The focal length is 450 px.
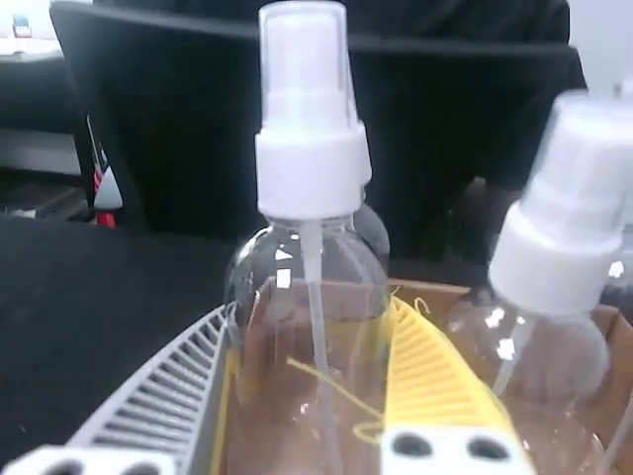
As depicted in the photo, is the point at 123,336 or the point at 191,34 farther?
the point at 191,34

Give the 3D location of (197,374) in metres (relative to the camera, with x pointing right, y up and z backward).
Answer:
(-0.023, -0.030, -0.096)

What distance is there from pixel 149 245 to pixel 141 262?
24 mm

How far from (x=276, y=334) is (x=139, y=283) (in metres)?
0.208

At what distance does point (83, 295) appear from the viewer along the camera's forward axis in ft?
0.883

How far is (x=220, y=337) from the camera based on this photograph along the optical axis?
105mm

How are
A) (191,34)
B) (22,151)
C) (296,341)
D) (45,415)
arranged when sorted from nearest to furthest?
1. (296,341)
2. (45,415)
3. (191,34)
4. (22,151)

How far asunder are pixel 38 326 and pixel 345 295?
0.211 metres

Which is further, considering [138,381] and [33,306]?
[33,306]

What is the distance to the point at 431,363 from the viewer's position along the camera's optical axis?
0.321 ft

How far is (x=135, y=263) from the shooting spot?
30.6cm

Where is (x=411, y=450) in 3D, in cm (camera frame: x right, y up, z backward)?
(1.8, -3.7, -7.6)

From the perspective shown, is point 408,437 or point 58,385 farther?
point 58,385

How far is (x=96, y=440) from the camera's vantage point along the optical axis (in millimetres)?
76

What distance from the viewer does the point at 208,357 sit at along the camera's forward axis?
99 mm

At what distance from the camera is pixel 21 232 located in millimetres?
334

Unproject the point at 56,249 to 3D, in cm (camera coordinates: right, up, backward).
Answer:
(-17.3, -1.3, -31.5)

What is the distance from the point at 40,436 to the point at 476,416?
0.179m

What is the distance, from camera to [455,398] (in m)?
0.088

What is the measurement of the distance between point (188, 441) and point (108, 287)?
0.221 meters

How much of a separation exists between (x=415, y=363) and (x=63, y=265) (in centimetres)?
26.9

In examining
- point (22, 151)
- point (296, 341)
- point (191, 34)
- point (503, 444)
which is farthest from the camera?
point (22, 151)

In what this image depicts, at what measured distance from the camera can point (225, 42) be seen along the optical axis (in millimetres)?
329
